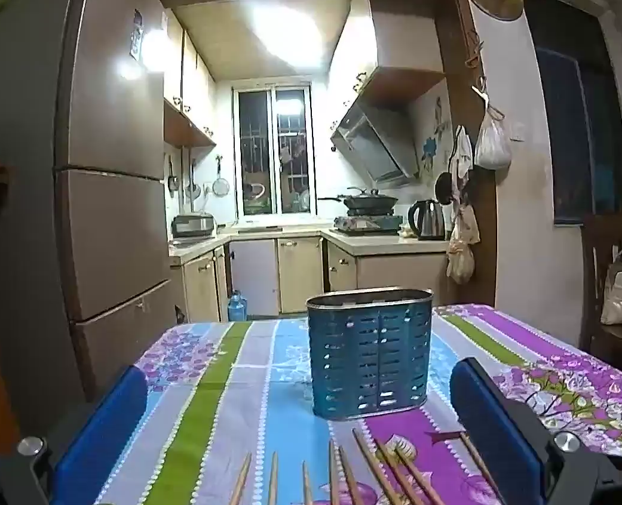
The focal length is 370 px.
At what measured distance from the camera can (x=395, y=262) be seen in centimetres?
170.9

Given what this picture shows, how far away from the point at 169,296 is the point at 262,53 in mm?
2452

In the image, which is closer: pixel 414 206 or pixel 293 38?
pixel 414 206

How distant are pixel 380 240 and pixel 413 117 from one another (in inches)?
36.91

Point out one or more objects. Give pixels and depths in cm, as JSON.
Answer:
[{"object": "tall fridge", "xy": [107, 169], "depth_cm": 82.7}, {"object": "blue perforated utensil holder", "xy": [370, 352], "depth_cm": 40.2}, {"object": "floral striped tablecloth", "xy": [208, 396], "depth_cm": 47.1}]

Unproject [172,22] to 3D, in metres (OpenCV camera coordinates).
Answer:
(-0.854, -1.458, 1.863)

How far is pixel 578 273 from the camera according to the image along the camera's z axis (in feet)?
4.981

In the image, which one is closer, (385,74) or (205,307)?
(385,74)

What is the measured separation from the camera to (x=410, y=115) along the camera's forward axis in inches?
89.99

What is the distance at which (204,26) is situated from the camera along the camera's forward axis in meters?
2.180

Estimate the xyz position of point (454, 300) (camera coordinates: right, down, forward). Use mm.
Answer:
(725, 238, 1746)

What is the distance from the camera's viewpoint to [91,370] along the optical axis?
71.8cm

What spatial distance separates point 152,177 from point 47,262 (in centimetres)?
51.5

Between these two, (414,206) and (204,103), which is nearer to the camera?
(414,206)

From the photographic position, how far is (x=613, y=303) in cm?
134.9

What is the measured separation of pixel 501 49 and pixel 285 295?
2524 mm

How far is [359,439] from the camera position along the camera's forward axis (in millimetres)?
358

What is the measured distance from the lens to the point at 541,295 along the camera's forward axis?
149.8cm
